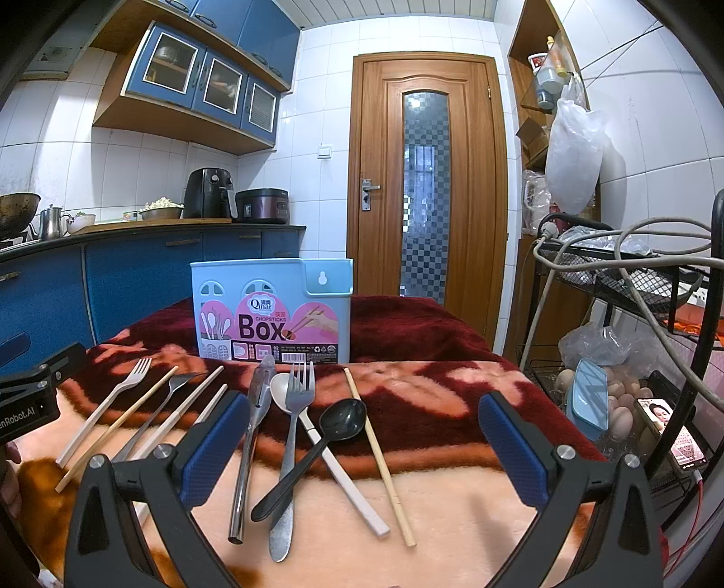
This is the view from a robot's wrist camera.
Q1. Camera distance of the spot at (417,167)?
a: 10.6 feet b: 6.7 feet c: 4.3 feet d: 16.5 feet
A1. c: 4.3 feet

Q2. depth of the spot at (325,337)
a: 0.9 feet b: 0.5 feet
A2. a: 0.9 feet

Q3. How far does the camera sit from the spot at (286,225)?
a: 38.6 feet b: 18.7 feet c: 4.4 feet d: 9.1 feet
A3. c: 4.4 feet

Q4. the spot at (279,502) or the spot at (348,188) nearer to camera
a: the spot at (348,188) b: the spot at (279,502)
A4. b: the spot at (279,502)

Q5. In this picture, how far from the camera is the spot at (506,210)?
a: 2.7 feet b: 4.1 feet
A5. b: 4.1 feet

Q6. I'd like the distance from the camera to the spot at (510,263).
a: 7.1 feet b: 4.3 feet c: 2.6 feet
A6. b: 4.3 feet

